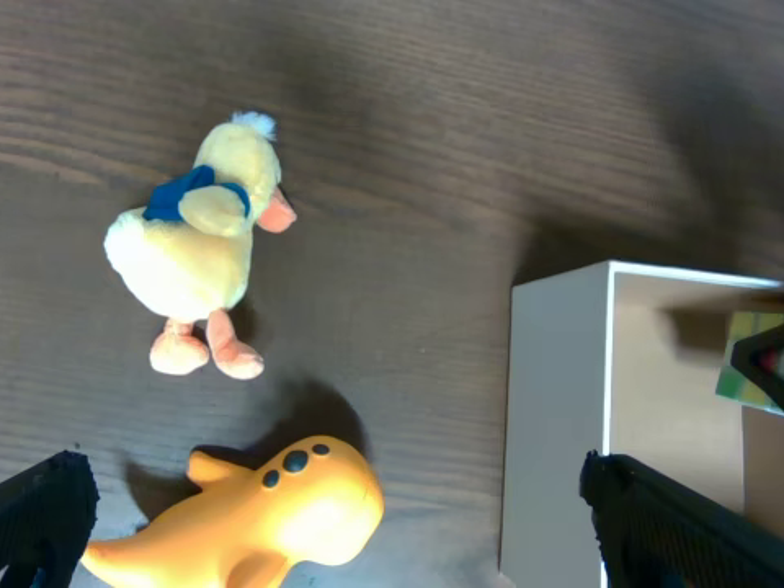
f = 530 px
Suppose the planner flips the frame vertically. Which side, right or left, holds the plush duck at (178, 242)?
left
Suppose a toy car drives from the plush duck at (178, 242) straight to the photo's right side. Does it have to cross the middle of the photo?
yes
